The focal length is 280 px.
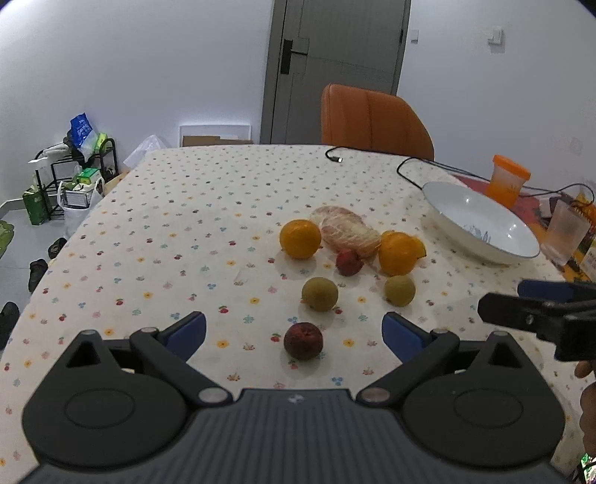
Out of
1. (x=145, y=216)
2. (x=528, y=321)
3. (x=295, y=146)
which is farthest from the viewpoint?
(x=295, y=146)

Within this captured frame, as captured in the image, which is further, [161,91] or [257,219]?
[161,91]

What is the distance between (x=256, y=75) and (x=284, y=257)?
1.588 meters

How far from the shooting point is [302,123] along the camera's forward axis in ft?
5.388

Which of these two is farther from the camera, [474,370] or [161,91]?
[161,91]

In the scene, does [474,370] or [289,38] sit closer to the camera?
[474,370]

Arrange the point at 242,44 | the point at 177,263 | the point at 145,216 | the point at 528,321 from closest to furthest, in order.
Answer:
1. the point at 528,321
2. the point at 177,263
3. the point at 145,216
4. the point at 242,44

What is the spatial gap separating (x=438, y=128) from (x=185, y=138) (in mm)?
1480

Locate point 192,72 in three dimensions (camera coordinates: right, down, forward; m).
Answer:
(-0.613, -1.061, 1.330)

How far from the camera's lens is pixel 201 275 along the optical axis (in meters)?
0.231

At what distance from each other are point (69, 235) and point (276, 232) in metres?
1.672

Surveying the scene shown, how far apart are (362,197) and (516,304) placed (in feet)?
0.988

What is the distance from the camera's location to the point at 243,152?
51.4 centimetres

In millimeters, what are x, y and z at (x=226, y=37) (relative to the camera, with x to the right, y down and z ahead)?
(-404, -1244, 1245)

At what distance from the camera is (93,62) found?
1090 mm

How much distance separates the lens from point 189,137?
1532mm

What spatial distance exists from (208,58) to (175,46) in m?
0.231

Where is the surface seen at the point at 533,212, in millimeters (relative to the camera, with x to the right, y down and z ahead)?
(645, -101, 544)

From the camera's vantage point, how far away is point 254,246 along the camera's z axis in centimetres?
27.5

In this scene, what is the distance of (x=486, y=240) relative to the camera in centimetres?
34.1

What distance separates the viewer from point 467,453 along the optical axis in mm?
35

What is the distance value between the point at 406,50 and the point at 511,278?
70.64 inches

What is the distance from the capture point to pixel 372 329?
0.204 metres
